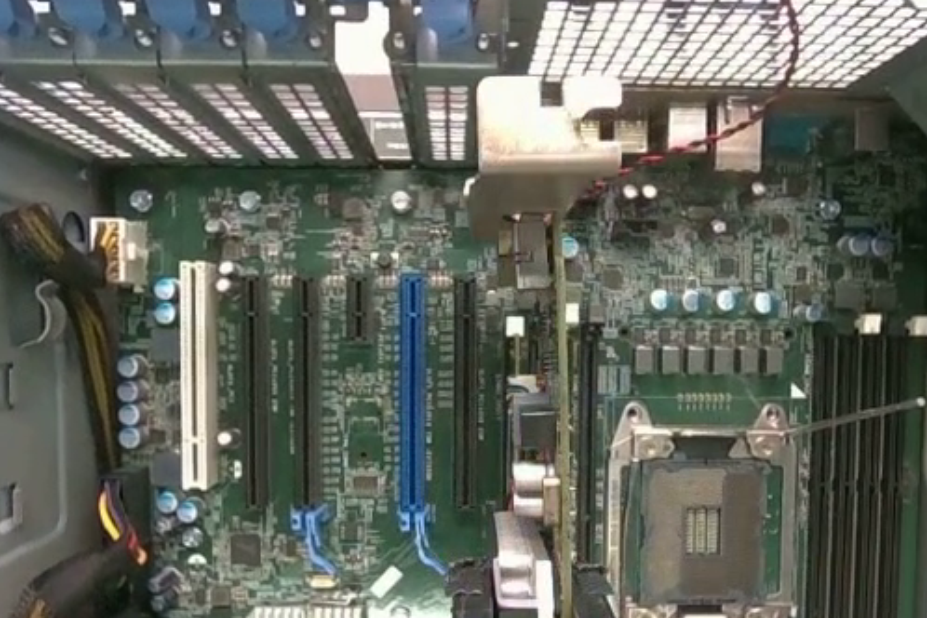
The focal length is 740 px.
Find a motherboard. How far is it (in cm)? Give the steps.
Position in the image: (341, 367)
Endpoints: (121, 441), (819, 383)
Apparent size = √((819 - 121)² + (441 - 383)²) = 700 px
True size ≈ 27.5 cm
Depth = focal length × true size / apparent size = 740 × 27.5 / 700 = 29.1 cm
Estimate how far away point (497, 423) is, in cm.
28.8
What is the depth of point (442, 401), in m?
0.287
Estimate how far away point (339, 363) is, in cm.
28.7
